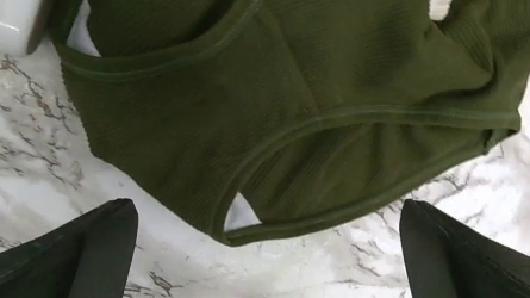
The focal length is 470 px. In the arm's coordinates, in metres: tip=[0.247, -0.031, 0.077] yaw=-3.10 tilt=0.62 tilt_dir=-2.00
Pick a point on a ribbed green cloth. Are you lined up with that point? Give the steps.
Ribbed green cloth: pixel (275, 68)
Spot straight below the gripper: (232, 157)
Offset right in the image ≈ 0.017 m
Offset up in the image ≈ 0.038 m
Image right, in the arm's axes = (cos(yaw), sin(yaw)) = (cos(-3.10), sin(-3.10)) = (-0.999, -0.042)
Image up, in the arm's axes = (-sin(yaw), cos(yaw)) = (0.042, -0.999)
Move = offset right × image right + offset up × image up = 0.017 × (-0.999, -0.042) + 0.038 × (0.042, -0.999) = (-0.015, -0.039) m
New position = tip + move = (0.247, -0.031) + (-0.015, -0.039) = (0.232, -0.070) m
Distance to move = √((-0.015)² + (-0.039)²) = 0.042 m
Lined up (within 0.02 m)? 0.042 ≥ 0.02, so no
